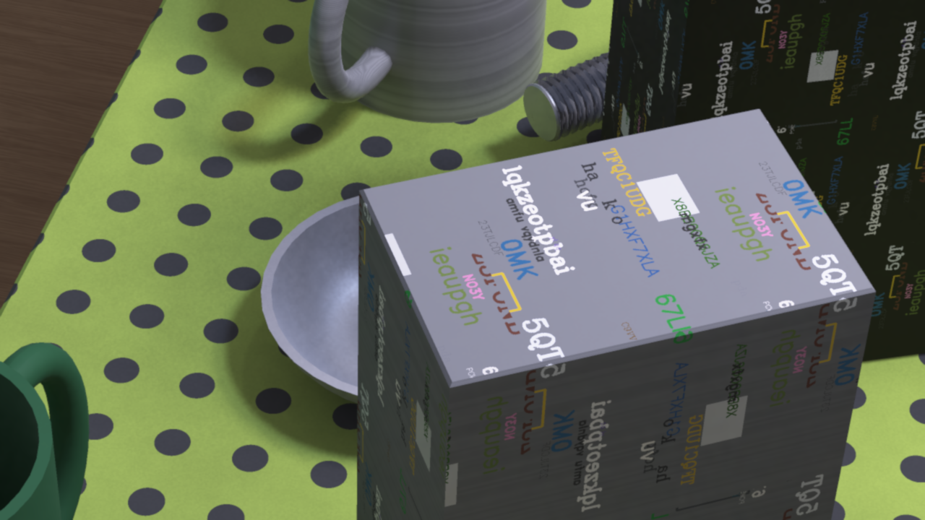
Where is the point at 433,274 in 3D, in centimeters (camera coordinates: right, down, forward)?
(-0.6, 0.3, 58.0)

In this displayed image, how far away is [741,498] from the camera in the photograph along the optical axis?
2.025 ft

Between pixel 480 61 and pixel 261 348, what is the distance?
127 mm

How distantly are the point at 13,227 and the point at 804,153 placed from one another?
1.325 meters

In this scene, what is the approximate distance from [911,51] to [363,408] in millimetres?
180

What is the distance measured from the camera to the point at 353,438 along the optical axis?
2.492 feet

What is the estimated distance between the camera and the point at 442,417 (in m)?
0.568

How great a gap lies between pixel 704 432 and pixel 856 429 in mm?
183

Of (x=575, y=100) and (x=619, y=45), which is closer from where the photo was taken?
(x=619, y=45)

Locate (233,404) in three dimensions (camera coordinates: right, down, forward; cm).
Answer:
(-6.6, 4.2, 76.8)

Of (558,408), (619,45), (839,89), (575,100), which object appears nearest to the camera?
(558,408)

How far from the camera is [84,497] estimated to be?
74.0 centimetres

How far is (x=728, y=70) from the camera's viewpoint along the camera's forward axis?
69.5 cm

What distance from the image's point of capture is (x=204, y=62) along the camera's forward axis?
2.880ft

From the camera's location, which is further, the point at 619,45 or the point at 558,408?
the point at 619,45

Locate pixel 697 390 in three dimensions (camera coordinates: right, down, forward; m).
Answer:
(0.052, 0.029, 0.585)

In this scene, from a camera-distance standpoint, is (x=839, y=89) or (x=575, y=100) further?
(x=575, y=100)

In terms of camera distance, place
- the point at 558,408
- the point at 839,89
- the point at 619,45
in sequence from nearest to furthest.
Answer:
the point at 558,408 → the point at 839,89 → the point at 619,45

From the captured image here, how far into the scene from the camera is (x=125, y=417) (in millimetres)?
763

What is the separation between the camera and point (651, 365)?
57.4cm

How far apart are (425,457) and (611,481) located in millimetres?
42

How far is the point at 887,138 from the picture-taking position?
725 mm

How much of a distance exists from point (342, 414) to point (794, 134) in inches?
6.10
